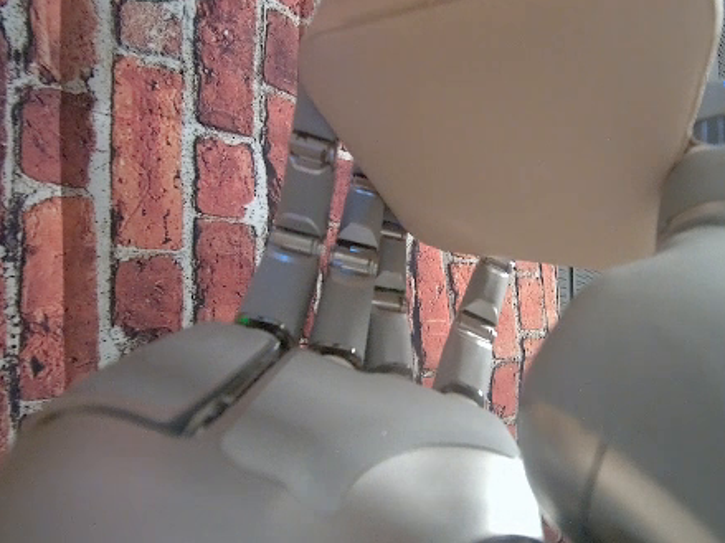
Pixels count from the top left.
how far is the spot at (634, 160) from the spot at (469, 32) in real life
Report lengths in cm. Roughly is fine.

4 cm

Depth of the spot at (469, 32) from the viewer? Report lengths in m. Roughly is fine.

0.07 m

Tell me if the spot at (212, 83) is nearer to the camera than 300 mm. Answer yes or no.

no

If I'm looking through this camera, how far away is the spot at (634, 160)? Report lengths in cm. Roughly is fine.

7 cm

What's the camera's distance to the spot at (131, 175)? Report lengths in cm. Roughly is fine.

42 cm

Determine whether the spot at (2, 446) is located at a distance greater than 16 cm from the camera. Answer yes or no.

yes

